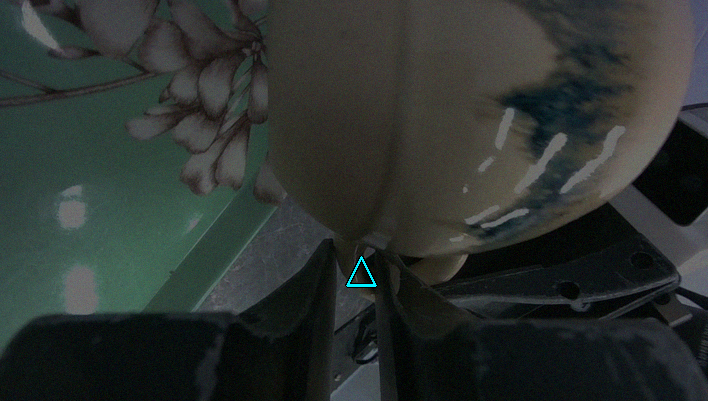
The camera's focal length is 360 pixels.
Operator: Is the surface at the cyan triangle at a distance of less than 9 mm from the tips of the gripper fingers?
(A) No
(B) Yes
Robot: (A) No
